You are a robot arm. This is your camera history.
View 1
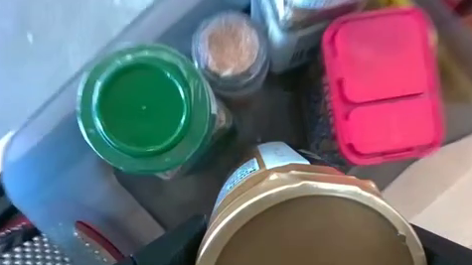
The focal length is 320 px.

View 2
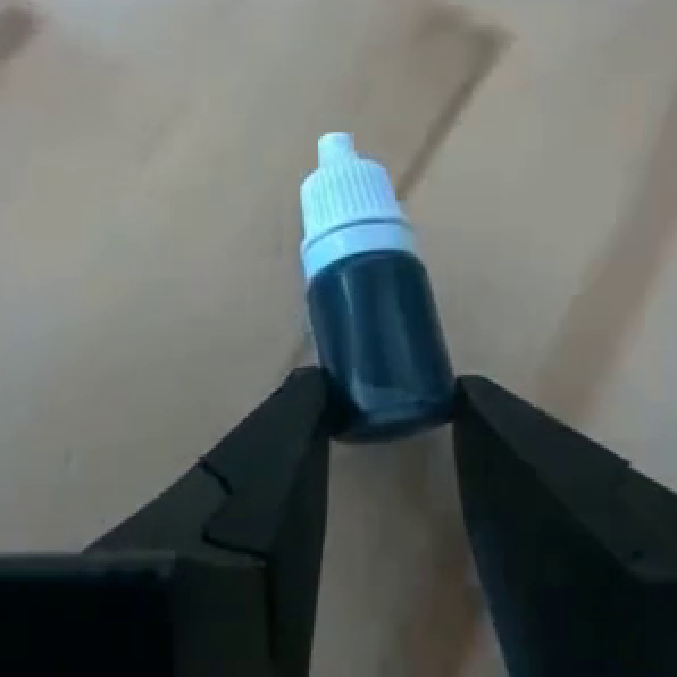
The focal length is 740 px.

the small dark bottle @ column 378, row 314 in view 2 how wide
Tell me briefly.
Close to 1.7 cm.
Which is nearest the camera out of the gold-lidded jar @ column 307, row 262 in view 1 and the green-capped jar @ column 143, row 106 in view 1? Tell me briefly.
Should be the gold-lidded jar.
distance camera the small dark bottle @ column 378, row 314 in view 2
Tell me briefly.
Close to 10.0 cm.
